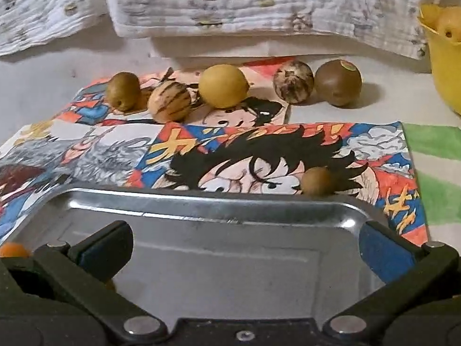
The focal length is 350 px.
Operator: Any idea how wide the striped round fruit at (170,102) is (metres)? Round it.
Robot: 0.05 m
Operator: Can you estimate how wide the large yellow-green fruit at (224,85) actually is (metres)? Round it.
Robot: 0.06 m
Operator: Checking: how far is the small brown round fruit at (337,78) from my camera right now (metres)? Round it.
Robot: 0.38 m
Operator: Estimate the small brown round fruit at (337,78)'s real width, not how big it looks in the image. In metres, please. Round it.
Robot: 0.05 m
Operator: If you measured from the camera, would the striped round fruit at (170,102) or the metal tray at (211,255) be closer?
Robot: the metal tray
